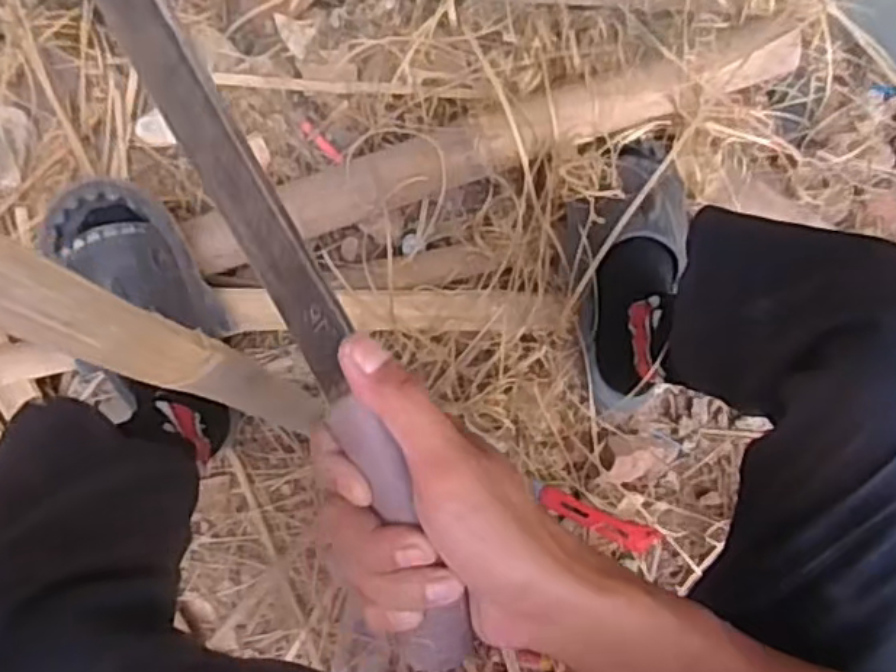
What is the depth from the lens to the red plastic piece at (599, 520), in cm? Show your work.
Edge pixels: (536, 491), (660, 543)
True size parallel to the image plane ≈ 15.1 cm
Apparent size = sqrt((660 - 536)^2 + (543 - 491)^2) = 134 px
Focal length ≈ 830 px
Depth = focal length * true size / apparent size = 830 * 15.1 / 134 = 93.5 cm
